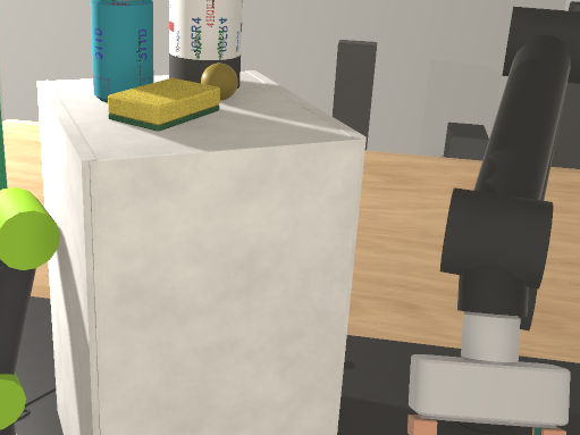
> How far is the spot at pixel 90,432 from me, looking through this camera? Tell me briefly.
I'd say 83.3 cm.
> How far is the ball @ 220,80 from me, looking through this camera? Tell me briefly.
I'd say 88.7 cm.
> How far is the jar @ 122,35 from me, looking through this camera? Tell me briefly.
I'd say 84.2 cm.
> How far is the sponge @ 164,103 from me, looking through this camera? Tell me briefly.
I'd say 79.1 cm.
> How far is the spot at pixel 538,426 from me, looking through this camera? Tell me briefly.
I'd say 74.2 cm.
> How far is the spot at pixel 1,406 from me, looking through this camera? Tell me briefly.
I'd say 93.4 cm.
